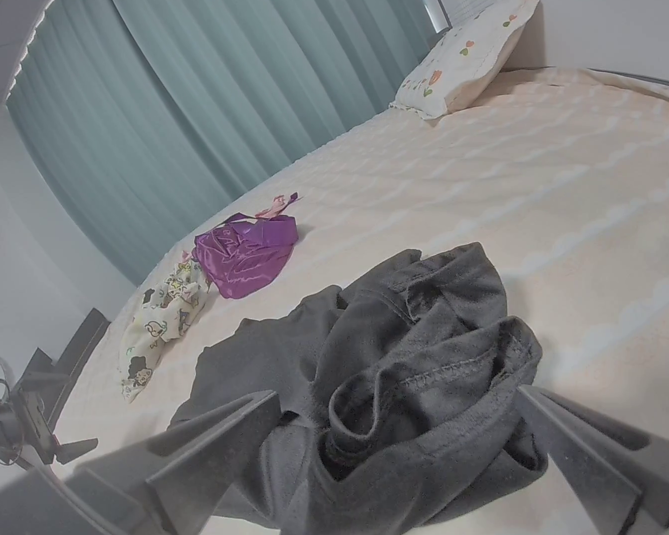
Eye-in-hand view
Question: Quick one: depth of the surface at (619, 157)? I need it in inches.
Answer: 6 inches.

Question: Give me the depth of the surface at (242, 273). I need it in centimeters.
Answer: 40 centimeters.

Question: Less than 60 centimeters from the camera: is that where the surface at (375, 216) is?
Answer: Yes.

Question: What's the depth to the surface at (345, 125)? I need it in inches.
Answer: 57 inches.

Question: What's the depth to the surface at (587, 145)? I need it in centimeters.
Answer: 19 centimeters.

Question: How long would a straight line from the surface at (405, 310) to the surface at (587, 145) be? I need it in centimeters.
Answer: 30 centimeters.

